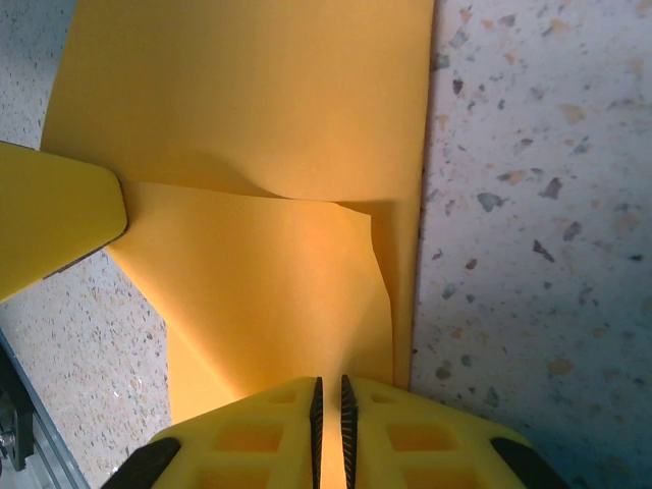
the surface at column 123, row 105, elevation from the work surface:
1.6 centimeters
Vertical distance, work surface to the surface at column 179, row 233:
1.5 centimeters
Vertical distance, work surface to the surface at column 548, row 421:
0.0 centimeters
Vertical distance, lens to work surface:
7.2 centimeters
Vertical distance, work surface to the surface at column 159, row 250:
1.8 centimeters
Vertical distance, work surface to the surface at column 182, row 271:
1.5 centimeters
